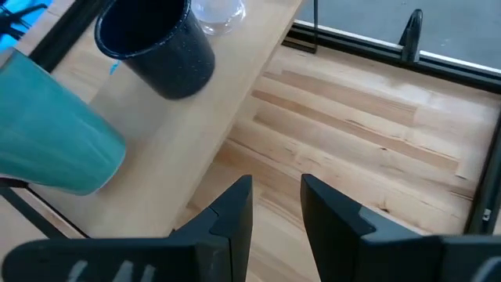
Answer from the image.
Query: Tell me the along-axis distance from the gripper's tips to the black speckled mug.
Options: 461 mm | 139 mm | 208 mm | 309 mm
Result: 139 mm
Query: In the wrist camera image, what side-to-side and up-down translation aligns the tool tip with the black speckled mug?
Options: 97 mm right, 55 mm up | 97 mm left, 55 mm up | 97 mm right, 55 mm down | 97 mm left, 55 mm down
Result: 97 mm left, 55 mm up
